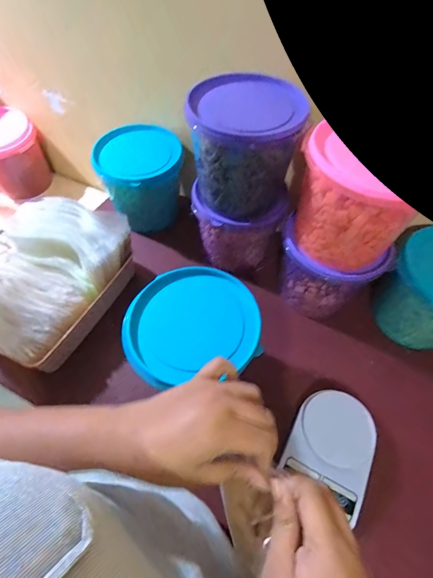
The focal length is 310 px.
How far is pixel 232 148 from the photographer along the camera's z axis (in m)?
0.49

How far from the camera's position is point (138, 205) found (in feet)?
2.47

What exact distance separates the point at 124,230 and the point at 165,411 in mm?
482

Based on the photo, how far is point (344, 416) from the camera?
55.4 cm

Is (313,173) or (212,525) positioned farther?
(313,173)

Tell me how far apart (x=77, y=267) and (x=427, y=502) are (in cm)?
77.0

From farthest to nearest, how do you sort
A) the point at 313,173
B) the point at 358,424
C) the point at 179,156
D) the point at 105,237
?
1. the point at 179,156
2. the point at 105,237
3. the point at 358,424
4. the point at 313,173

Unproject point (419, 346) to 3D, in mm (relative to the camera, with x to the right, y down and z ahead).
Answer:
(431, 121, 654)

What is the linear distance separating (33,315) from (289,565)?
22.18 inches

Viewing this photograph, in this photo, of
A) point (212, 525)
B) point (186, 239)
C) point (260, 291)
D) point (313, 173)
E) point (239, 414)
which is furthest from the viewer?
point (186, 239)

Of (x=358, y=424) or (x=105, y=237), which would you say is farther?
(x=105, y=237)

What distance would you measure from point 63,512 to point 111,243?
1.746 feet

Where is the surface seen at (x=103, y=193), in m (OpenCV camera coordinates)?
(-0.393, -0.333, 1.071)

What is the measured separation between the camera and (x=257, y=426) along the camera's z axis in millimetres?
239

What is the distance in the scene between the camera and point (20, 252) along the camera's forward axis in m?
0.65

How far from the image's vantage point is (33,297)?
59.6cm

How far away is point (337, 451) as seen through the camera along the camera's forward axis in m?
0.54

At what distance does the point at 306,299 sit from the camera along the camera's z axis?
2.173 ft

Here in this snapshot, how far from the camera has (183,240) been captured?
97.4 cm

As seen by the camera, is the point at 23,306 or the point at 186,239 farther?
the point at 186,239

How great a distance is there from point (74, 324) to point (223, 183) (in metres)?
0.39

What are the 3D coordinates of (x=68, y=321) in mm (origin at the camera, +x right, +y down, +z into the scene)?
(-280, 61, 582)

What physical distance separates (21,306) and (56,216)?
0.21m
